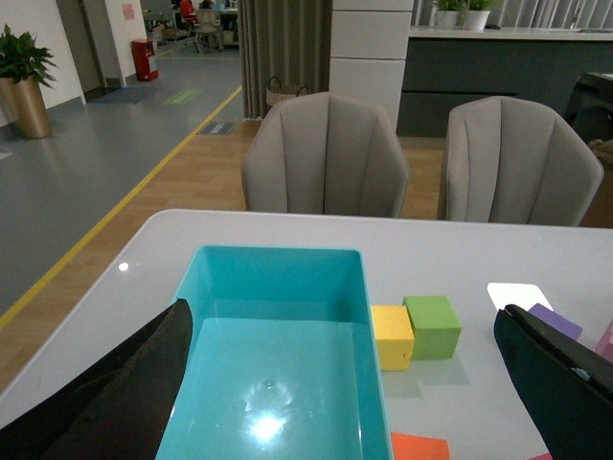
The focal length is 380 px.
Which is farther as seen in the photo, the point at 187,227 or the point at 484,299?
the point at 187,227

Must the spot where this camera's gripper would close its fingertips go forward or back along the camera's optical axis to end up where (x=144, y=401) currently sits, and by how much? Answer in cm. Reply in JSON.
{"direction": "back", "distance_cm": 2.5}

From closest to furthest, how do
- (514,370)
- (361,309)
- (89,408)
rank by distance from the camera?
(89,408) < (514,370) < (361,309)

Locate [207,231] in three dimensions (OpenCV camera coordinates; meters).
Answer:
(-0.219, -0.009, 0.851)

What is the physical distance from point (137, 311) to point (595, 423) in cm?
62.9

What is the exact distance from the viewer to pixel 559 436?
0.256 ft

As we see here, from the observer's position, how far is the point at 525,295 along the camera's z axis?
65.5cm

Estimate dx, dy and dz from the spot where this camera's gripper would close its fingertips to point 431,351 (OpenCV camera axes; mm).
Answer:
(160, 134, 410)

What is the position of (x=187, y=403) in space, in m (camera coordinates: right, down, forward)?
(-0.144, 0.205, 0.463)

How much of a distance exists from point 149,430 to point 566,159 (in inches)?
44.99

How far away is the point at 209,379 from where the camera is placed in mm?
495

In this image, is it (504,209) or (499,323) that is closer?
(499,323)

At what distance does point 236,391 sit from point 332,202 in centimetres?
60.9

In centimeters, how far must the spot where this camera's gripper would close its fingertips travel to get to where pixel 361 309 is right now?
41.0

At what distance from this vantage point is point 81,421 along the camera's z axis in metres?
0.061

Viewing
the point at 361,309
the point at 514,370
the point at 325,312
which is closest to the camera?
the point at 514,370

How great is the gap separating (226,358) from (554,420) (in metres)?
0.490

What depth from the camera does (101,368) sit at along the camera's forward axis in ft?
0.238

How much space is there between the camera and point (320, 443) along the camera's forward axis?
16.73 inches

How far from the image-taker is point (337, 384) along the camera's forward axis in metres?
0.489

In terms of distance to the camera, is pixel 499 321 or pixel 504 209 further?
pixel 504 209

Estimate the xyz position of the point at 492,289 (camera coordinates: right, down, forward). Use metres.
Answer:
(0.328, 0.095, 0.667)

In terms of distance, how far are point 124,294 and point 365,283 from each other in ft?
1.345

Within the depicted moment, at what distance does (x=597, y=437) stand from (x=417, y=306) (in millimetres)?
464

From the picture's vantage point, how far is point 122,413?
0.070 m

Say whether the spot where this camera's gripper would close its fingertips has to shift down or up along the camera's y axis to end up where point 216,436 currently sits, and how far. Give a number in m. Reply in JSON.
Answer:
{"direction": "down", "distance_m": 0.206}

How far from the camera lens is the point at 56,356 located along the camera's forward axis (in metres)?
0.529
